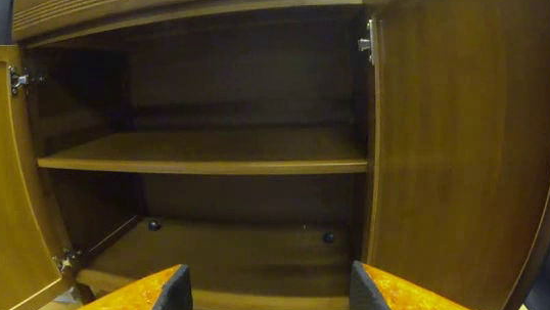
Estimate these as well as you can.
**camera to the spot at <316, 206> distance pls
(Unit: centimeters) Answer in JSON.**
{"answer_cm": 76.2}

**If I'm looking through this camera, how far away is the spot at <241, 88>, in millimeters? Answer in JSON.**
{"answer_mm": 689}

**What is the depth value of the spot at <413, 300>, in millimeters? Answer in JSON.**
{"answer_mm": 107}

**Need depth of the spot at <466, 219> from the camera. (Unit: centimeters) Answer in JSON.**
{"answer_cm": 15.6}

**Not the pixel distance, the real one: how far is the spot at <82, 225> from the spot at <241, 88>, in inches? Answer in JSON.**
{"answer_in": 18.6}

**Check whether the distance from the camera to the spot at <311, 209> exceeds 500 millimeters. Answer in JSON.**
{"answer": true}

